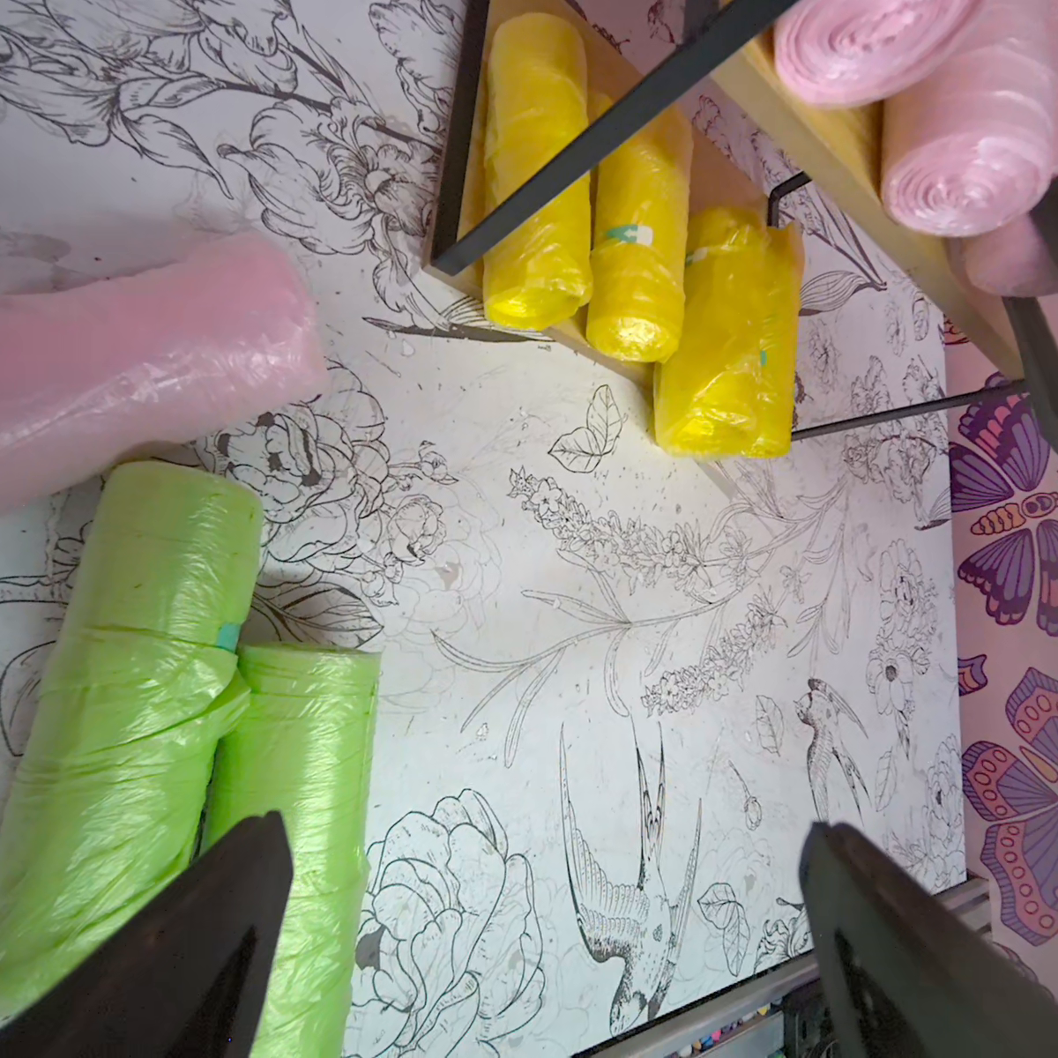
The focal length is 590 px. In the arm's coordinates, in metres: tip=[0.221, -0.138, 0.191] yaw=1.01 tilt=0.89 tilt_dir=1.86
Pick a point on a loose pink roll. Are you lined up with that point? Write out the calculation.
Loose pink roll: pixel (26, 386)
Going straight down, the gripper lands at: (298, 732)
Offset right in the image: about -0.079 m
Offset up in the image: about 0.097 m
Image right, in the arm's axes = (cos(yaw), sin(yaw)) = (cos(1.01), sin(1.01)) = (0.532, 0.847)
Image up, in the arm's axes = (-sin(yaw), cos(yaw)) = (-0.847, 0.532)
Move = offset right * image right + offset up * image up = -0.079 * (0.532, 0.847) + 0.097 * (-0.847, 0.532) = (-0.124, -0.015) m
New position = tip + move = (0.221, -0.138) + (-0.124, -0.015) = (0.097, -0.153) m
Distance to move = sqrt((-0.124)^2 + (-0.015)^2) = 0.125 m
Lined up (within 0.02 m)? 0.125 >= 0.02, so no
